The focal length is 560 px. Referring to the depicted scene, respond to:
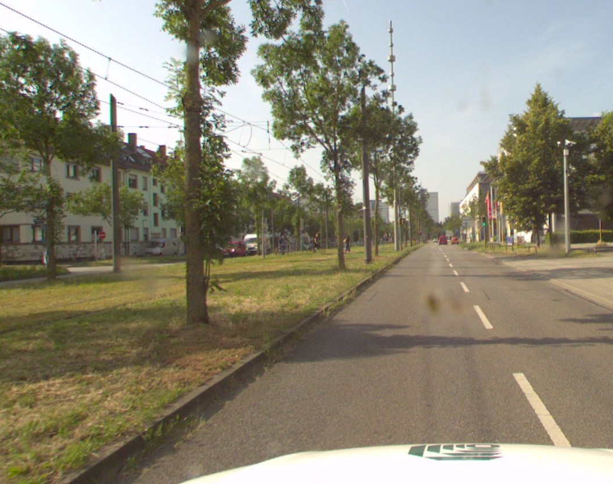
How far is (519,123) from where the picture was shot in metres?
36.5

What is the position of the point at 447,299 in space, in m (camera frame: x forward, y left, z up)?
(12.74, -3.35, -1.34)

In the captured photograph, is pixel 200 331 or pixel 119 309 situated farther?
pixel 119 309

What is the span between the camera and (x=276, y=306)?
1140 centimetres

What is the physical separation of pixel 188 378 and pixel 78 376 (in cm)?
122

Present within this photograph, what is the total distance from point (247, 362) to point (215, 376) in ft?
2.41

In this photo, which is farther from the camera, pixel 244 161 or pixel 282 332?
pixel 244 161

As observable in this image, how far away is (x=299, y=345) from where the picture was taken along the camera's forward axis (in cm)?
816

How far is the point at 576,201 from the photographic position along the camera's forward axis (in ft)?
117

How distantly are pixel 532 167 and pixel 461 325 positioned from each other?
3138 centimetres

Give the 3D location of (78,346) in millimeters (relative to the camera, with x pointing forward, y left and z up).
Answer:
(8267, 2794, -1331)

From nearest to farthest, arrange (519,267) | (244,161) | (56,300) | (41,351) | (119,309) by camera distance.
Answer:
(41,351) → (119,309) → (56,300) → (519,267) → (244,161)

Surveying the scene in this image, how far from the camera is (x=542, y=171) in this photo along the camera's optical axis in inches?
1367

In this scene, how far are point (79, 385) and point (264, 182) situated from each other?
42.9m

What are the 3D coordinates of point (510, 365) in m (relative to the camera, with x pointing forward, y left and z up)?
(6.04, -2.33, -1.41)

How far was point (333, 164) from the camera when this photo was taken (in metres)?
21.7

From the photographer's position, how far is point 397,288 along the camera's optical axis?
633 inches

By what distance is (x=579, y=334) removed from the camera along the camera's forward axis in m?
7.71

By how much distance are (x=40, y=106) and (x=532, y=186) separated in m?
26.9

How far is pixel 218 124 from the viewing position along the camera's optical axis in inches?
347

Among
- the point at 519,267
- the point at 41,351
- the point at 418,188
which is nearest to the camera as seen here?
the point at 41,351

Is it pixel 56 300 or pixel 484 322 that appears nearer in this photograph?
pixel 484 322

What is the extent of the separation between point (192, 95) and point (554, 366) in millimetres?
6184
